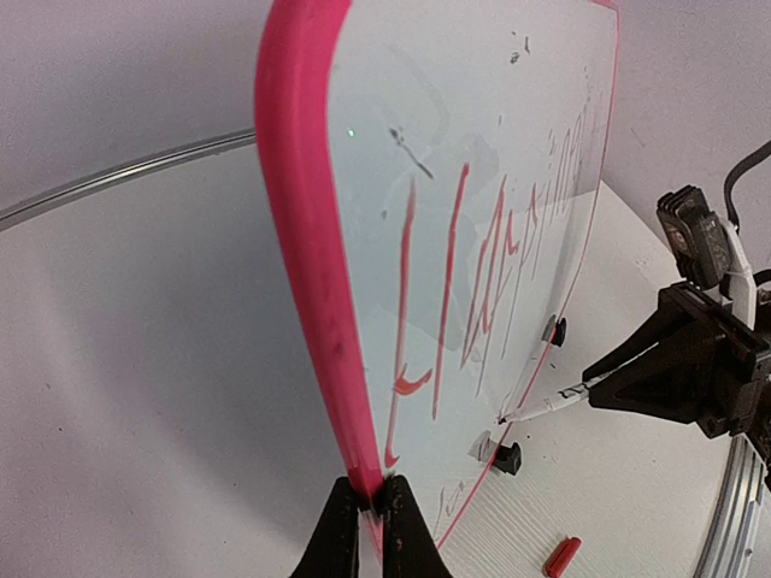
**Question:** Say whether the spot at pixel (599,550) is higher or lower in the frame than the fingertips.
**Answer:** lower

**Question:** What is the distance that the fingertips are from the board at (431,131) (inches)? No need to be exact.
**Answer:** 3

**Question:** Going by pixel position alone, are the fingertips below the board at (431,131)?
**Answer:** yes

